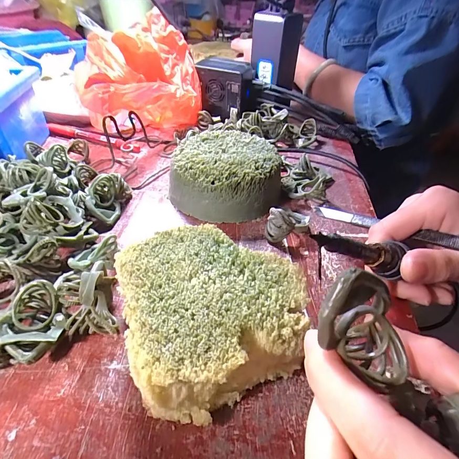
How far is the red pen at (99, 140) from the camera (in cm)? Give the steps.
Edge pixels: (47, 127), (140, 149)
Real span across the view ≈ 12.0 cm
Span in pixels = √((140 − 47)² + (149 − 127)²) = 96 px
Focal length ≈ 290 px
Distance from the camera = focal length × real span / span in pixels = 290 × 12.0 / 96 = 36.2 cm
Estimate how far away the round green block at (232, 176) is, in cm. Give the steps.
Edge pixels: (168, 176), (281, 176)
Real span across the view ≈ 10.9 cm
Span in pixels = 281 − 168 = 113 px
Distance from the camera = focal length × real span / span in pixels = 290 × 10.9 / 113 = 28.0 cm
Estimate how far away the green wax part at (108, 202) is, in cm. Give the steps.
Edge pixels: (119, 174), (93, 217)
Real span across the view ≈ 4.6 cm
Span in pixels = √((119 − 93)² + (217 − 174)²) = 50 px
Distance from the camera = focal length × real span / span in pixels = 290 × 4.6 / 50 = 26.7 cm
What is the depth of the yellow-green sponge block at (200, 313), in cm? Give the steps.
Edge pixels: (207, 223), (207, 425)
Real span across the view ≈ 12.1 cm
Span in pixels = 425 − 223 = 202 px
Distance from the camera = focal length × real span / span in pixels = 290 × 12.1 / 202 = 17.4 cm
